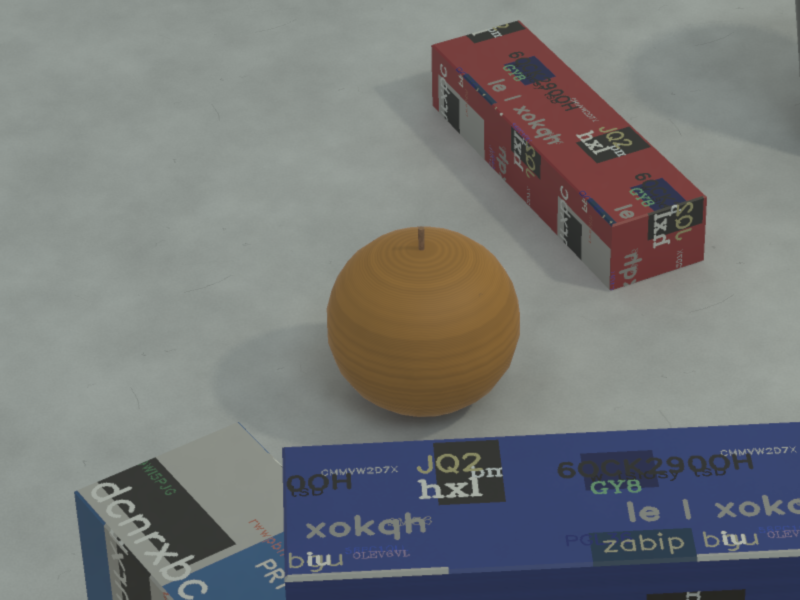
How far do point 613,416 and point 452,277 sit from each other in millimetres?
96

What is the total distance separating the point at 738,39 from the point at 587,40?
2.96 inches

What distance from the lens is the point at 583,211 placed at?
118.1 cm

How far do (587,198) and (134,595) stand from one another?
40.5cm

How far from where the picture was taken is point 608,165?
47.10 inches

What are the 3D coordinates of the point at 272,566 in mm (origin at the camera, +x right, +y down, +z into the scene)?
(-38, 80, 815)

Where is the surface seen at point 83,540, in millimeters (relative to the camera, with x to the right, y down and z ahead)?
(-100, 76, 855)

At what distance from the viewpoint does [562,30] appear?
135.8 cm

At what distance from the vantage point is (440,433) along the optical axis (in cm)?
110.5

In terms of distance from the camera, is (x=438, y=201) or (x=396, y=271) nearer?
(x=396, y=271)

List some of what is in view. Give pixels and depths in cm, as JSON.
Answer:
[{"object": "box", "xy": [569, 155], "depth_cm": 120.3}]

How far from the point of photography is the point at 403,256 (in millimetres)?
1081

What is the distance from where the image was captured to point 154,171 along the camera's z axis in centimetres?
126.5

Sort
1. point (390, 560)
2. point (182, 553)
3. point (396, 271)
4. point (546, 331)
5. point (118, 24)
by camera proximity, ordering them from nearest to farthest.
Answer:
point (390, 560), point (182, 553), point (396, 271), point (546, 331), point (118, 24)

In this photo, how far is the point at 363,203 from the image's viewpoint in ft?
4.068

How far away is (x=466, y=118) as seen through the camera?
1270 millimetres

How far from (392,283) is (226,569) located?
27.8 cm

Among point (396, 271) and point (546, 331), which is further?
point (546, 331)
